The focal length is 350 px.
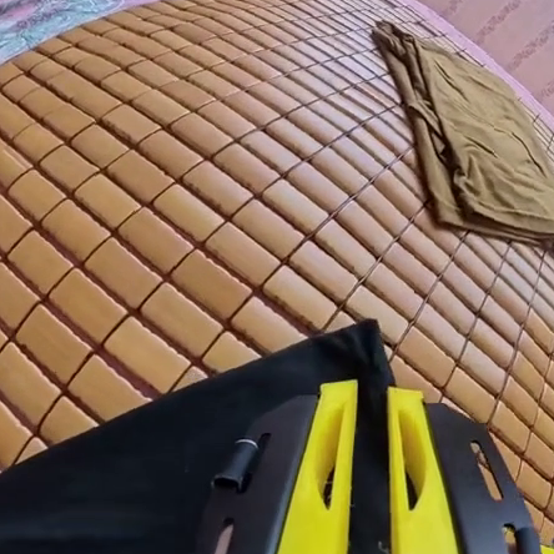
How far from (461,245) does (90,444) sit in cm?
27.1

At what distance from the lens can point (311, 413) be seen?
0.323 ft

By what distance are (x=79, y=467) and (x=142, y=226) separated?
123 mm

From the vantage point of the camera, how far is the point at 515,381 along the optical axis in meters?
0.206

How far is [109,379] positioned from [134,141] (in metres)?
0.149

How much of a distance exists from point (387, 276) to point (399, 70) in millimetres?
266

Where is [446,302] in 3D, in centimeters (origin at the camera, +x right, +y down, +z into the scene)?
(11.3, 1.3, 22.1)

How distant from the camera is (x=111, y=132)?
223 millimetres

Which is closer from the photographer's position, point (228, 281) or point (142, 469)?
point (142, 469)

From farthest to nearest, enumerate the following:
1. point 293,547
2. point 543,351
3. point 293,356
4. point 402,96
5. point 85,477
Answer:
point 402,96
point 543,351
point 293,356
point 85,477
point 293,547

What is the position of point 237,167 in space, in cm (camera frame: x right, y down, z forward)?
(-2.7, -7.0, 23.0)

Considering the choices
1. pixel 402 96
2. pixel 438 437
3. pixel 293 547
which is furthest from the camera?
pixel 402 96

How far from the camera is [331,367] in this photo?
178 millimetres

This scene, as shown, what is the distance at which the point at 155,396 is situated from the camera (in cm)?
15.6

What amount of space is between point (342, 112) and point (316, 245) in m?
0.140

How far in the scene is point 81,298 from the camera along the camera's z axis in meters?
0.170

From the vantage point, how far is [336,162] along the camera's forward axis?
0.834 feet

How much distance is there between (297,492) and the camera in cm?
7.1

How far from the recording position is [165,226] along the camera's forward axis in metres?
0.199

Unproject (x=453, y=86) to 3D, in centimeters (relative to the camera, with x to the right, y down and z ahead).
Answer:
(18.4, -23.9, 36.3)

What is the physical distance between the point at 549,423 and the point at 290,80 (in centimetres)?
35.4

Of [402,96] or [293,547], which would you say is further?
[402,96]
